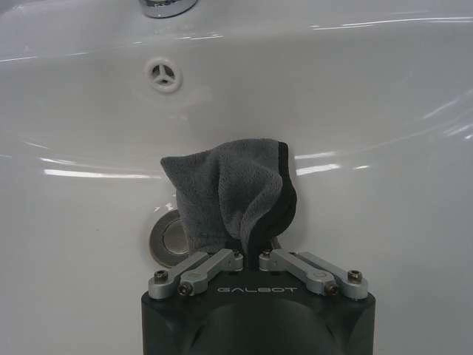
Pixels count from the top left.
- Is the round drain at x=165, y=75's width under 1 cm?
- No.
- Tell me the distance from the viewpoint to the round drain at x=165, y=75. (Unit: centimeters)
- 21.4 cm.
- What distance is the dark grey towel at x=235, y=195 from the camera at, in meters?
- 0.185 m.
